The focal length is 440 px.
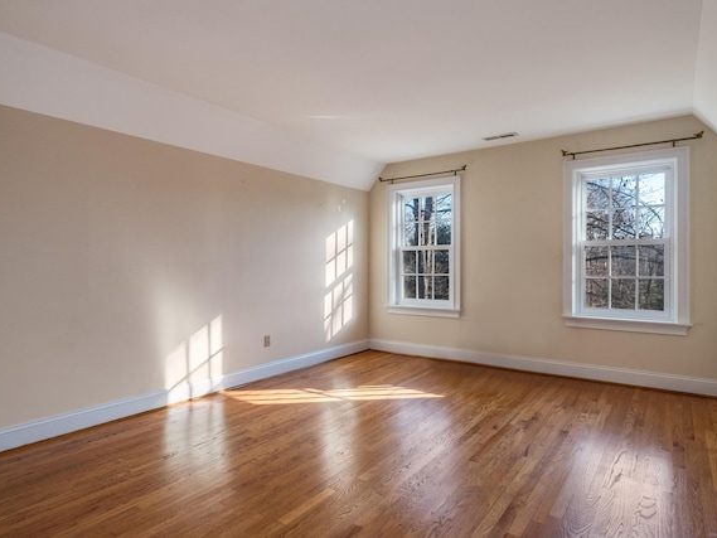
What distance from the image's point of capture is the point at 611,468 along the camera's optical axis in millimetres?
2603

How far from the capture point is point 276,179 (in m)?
4.73

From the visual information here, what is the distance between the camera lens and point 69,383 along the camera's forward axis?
3088mm

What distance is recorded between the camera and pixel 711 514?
2.13 m

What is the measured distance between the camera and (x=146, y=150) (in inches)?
140

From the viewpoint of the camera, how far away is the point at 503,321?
5.03 m

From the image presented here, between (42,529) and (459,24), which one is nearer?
(42,529)

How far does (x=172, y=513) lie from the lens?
211 cm

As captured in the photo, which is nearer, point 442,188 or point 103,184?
point 103,184

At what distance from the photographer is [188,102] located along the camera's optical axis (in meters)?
3.55

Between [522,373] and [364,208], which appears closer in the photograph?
[522,373]

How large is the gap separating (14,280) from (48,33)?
5.06 feet

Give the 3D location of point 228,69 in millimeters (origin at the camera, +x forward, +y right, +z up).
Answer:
(3049, -909, 1392)

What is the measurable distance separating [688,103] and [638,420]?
268 centimetres

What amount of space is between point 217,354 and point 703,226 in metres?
4.56

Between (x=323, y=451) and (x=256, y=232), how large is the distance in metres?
2.45

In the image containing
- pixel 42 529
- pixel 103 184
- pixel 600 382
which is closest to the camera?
pixel 42 529

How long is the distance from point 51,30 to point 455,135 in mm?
3537

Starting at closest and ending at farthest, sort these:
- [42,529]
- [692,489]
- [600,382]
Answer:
[42,529]
[692,489]
[600,382]

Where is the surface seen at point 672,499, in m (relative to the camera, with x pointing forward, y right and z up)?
(2.26, 1.59, -1.17)

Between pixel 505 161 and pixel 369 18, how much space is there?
3030 mm

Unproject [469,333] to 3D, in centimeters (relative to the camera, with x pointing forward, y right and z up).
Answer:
(527, 132, -77)

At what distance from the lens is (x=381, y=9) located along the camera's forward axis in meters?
2.34
